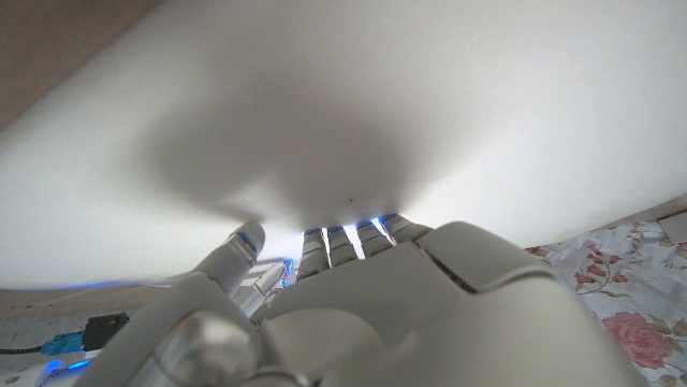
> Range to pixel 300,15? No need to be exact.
around 46 millimetres
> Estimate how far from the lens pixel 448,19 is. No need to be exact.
around 51 millimetres
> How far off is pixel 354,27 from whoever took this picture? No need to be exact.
around 49 millimetres
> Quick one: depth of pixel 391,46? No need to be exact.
around 52 millimetres
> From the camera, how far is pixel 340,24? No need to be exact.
around 48 millimetres
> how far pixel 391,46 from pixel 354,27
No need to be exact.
around 9 millimetres
